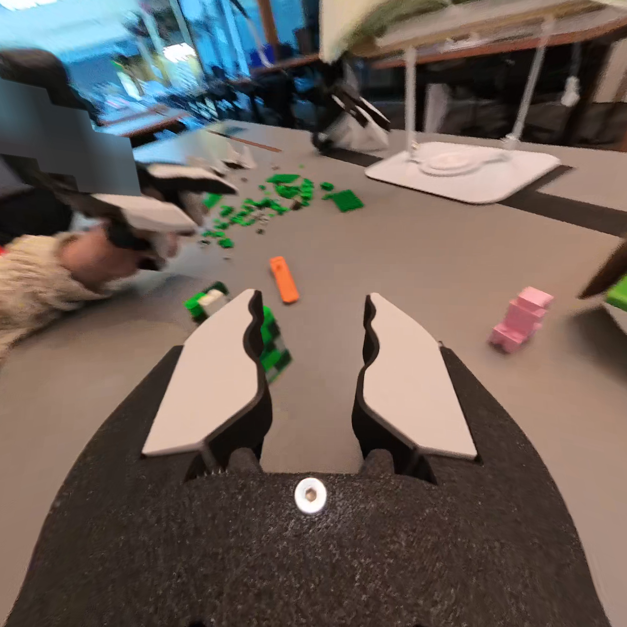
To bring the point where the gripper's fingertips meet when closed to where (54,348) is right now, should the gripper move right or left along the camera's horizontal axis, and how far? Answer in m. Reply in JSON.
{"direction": "left", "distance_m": 0.278}

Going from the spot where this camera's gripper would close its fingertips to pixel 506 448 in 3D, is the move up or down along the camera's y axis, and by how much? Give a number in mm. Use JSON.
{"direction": "down", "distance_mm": 41}

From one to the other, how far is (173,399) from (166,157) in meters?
1.217

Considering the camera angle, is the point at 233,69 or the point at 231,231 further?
the point at 233,69

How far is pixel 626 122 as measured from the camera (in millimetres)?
2065

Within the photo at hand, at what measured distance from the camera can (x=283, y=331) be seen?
23.6 cm

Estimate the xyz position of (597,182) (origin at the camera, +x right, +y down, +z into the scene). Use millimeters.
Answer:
(327, -151, 303)

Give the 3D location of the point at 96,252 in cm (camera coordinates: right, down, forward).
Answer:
(-23.1, -6.5, 28.1)

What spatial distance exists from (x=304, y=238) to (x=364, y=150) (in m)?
0.336

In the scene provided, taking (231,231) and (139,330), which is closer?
(139,330)

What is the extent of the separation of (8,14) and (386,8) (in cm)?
718.1

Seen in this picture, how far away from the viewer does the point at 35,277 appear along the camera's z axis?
287mm

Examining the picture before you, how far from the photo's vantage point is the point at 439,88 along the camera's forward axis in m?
1.978

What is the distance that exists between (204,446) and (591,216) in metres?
0.385

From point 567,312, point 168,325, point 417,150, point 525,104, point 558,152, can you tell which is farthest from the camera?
point 417,150

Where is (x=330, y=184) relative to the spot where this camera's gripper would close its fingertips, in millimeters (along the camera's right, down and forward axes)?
(28, -201, 287)

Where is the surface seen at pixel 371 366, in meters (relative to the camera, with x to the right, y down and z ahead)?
(0.018, 0.017, 0.083)

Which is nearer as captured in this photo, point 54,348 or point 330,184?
point 54,348

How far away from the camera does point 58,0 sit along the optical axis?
163.20 inches

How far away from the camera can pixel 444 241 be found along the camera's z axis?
0.922 feet

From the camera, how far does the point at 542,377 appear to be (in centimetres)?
16.4

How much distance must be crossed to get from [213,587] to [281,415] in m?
0.144

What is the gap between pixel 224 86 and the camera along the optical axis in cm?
402.4

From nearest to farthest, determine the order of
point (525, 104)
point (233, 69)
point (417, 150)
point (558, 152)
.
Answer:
point (525, 104)
point (558, 152)
point (417, 150)
point (233, 69)

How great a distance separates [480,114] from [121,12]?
597.2 centimetres

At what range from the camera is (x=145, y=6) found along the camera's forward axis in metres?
4.374

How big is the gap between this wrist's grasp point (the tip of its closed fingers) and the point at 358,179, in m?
0.383
